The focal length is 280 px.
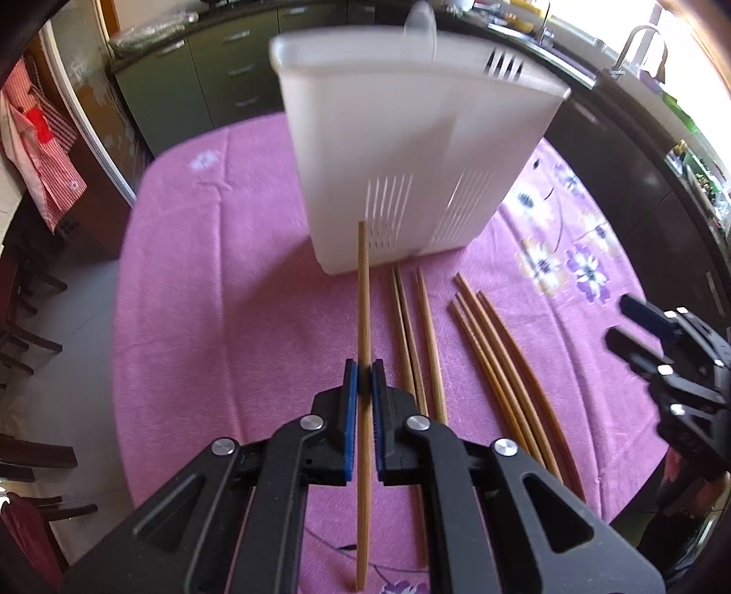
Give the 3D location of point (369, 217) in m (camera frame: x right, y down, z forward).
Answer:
(0.004, -0.047, 0.157)

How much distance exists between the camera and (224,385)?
177mm

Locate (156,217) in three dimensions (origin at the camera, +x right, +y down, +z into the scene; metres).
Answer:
(-0.223, -0.090, 0.236)

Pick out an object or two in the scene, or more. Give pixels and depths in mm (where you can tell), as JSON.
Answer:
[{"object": "white slotted utensil holder", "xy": [402, 151], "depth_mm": 113}, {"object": "pale spoon", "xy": [418, 27]}]

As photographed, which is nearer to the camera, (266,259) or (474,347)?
(474,347)

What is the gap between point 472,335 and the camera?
19.7cm

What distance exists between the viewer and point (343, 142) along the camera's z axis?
0.10 meters

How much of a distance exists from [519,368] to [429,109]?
0.619 ft

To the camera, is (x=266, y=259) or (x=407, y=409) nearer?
(x=407, y=409)

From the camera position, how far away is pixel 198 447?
6.20 inches

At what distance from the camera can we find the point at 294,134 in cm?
9.7

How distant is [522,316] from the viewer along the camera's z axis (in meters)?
0.21

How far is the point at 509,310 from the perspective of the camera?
210 mm

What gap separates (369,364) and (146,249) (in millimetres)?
255

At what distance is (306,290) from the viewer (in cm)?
20.9

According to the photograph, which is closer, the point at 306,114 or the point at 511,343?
the point at 306,114

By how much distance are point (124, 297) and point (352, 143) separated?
0.829ft

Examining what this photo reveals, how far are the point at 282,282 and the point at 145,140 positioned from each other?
5.512ft
